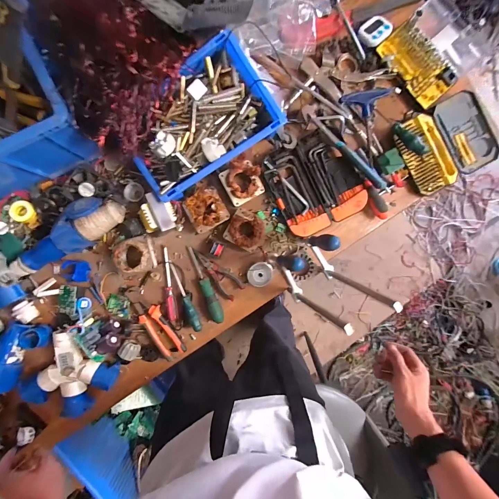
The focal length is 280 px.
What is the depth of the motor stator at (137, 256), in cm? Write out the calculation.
Edges: (112, 255), (156, 255)
Physical span parallel to the image plane ≈ 10.0 cm
Span in pixels = 156 - 112 = 44 px
Distance = focal length · physical span / span in pixels = 280 · 10.0 / 44 = 63.6 cm
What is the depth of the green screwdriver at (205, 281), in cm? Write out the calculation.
Edges: (191, 247), (219, 323)
Physical span parallel to the image plane ≈ 18.9 cm
Span in pixels = √((219 - 191)² + (323 - 247)²) = 81 px
Distance = focal length · physical span / span in pixels = 280 · 18.9 / 81 = 65.3 cm
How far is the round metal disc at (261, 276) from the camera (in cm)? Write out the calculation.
Edges: (246, 274), (273, 274)
Physical span parallel to the image plane ≈ 6.5 cm
Span in pixels = 273 - 246 = 27 px
Distance = focal length · physical span / span in pixels = 280 · 6.5 / 27 = 67.4 cm
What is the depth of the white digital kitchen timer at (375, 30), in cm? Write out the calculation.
Edges: (361, 43), (387, 20)
Physical span parallel to the image plane ≈ 8.1 cm
Span in pixels = √((387 - 361)² + (43 - 20)²) = 35 px
Distance = focal length · physical span / span in pixels = 280 · 8.1 / 35 = 64.8 cm
